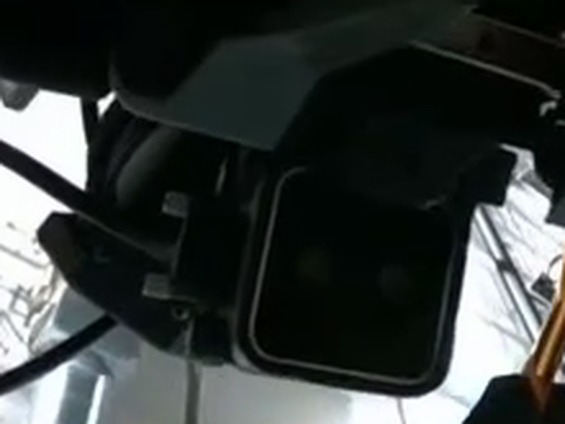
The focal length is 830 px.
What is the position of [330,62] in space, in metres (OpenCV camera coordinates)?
(0.008, -0.023, 0.133)

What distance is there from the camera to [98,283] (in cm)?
25.2

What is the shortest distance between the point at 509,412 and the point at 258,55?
0.069 m

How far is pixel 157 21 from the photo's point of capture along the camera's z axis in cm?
13.9

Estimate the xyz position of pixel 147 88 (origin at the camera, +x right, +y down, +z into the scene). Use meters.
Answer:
(-0.021, -0.019, 0.142)

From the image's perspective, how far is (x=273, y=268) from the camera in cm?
18.9

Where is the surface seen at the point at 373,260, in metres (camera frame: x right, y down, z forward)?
(0.021, 0.011, 0.193)

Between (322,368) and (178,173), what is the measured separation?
8.0cm

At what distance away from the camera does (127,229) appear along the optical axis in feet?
0.807

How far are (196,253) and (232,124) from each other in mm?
87

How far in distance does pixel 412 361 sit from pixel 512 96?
6.6 centimetres

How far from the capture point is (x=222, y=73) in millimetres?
138

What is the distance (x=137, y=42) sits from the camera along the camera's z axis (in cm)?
14.2

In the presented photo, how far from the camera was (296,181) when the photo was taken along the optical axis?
0.190 m

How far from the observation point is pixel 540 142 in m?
0.171

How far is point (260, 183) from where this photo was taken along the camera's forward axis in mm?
193
